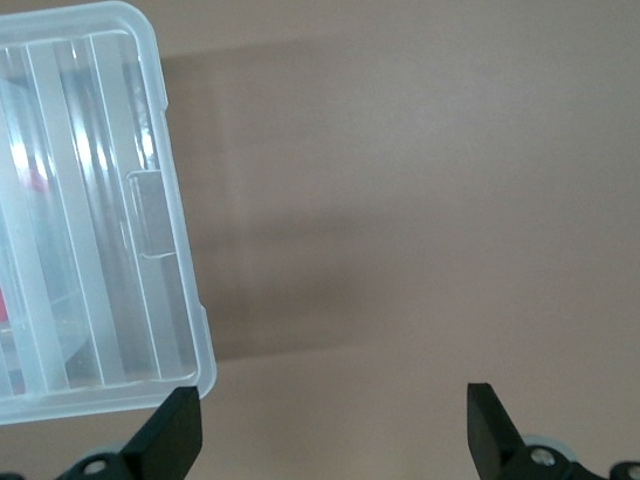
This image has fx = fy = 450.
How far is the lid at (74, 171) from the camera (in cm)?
44.9
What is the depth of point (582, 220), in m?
0.618
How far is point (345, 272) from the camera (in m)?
0.633
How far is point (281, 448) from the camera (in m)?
0.675
